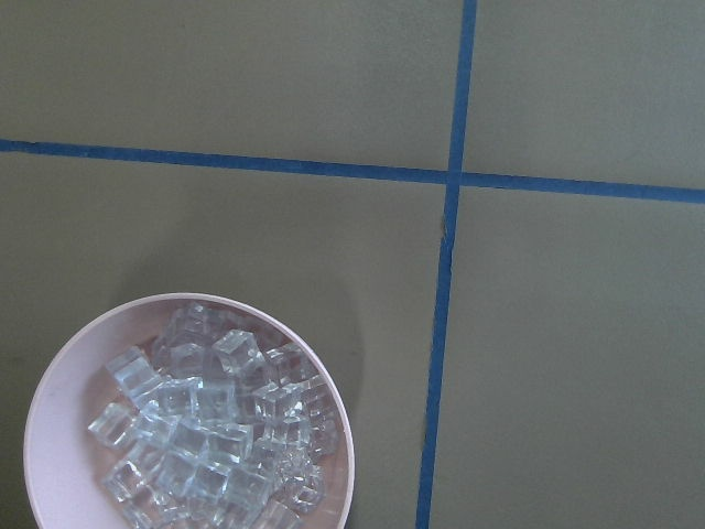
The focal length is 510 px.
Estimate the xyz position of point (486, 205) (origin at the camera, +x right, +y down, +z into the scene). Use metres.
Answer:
(0.100, -0.043, 0.383)

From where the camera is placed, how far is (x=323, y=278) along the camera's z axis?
0.392 meters

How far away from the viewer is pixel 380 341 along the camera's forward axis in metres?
0.389

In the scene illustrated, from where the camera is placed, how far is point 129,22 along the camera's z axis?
1.320 ft

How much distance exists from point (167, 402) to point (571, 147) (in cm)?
33.7

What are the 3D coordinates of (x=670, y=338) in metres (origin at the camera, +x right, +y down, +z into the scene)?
(0.233, 0.056, 0.374)

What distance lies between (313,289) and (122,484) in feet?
0.622

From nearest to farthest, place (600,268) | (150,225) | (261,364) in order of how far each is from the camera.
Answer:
(261,364), (600,268), (150,225)

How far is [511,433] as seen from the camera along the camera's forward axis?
1.255 ft

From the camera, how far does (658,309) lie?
0.374 m

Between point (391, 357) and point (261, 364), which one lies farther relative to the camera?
point (391, 357)

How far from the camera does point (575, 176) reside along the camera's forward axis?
1.239 feet

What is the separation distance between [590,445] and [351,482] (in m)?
0.197

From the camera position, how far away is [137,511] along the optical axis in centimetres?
35.2

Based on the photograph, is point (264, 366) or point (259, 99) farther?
point (259, 99)

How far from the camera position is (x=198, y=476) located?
1.098ft

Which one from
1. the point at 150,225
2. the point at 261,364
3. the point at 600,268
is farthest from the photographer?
the point at 150,225

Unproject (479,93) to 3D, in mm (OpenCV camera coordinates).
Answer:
(94, -127, 382)

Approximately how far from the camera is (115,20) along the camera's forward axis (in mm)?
403

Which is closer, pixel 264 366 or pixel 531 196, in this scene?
pixel 264 366

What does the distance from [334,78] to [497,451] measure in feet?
1.012

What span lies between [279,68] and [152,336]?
22.1 cm

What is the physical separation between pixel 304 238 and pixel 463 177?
5.07 inches
